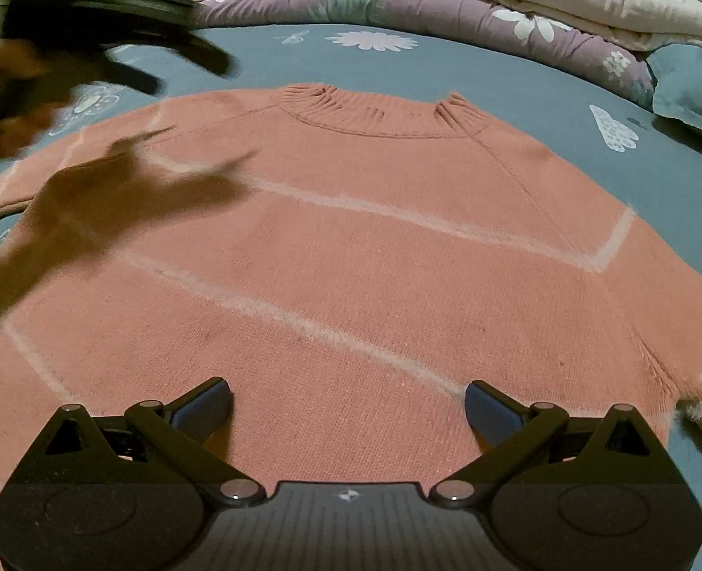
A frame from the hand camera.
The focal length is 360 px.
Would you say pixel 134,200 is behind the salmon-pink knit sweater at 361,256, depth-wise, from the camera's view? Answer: yes
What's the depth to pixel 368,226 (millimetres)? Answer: about 200 mm
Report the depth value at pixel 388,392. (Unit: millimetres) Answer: about 139 mm
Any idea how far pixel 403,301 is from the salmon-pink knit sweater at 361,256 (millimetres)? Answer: about 35 mm
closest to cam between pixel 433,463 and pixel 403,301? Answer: pixel 433,463
